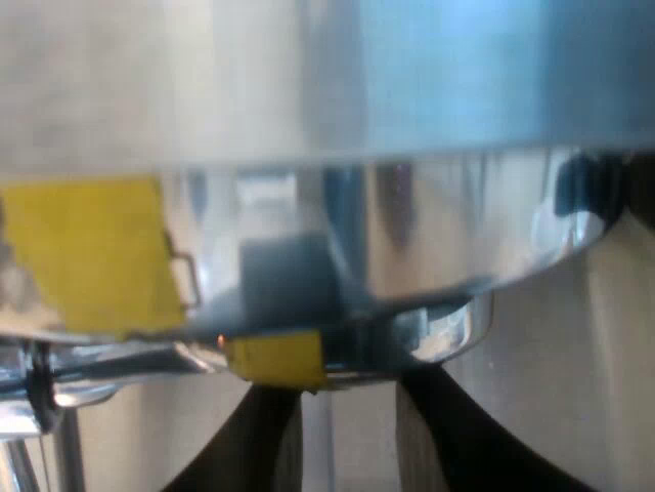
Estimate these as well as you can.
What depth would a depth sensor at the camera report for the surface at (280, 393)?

Roughly 92 millimeters

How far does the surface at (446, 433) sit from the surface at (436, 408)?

Roughly 6 millimeters

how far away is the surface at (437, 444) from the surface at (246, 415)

Roughly 26 millimeters

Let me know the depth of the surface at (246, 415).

Roughly 85 millimeters

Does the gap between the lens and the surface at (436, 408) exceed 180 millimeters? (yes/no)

No

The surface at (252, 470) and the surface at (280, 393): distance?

Roughly 19 millimeters

